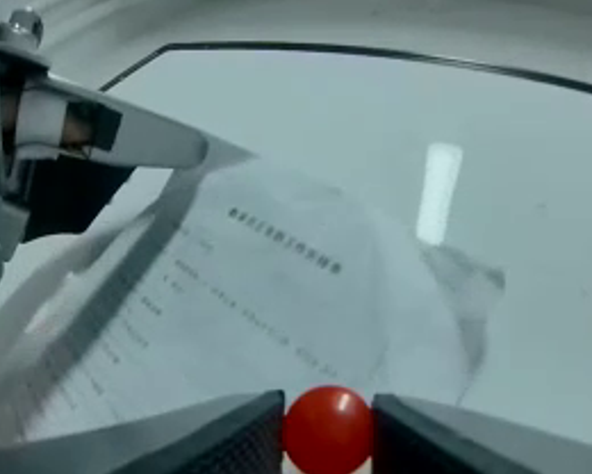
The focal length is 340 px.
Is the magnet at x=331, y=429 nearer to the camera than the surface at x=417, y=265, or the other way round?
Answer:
The magnet at x=331, y=429.
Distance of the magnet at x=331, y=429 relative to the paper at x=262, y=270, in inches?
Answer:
4 inches.
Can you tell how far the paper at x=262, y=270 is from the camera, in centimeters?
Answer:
18 centimeters.
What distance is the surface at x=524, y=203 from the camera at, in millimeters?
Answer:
180 millimeters.
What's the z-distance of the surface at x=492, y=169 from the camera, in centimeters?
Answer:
20 centimeters.
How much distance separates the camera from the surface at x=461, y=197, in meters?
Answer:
0.19 meters.
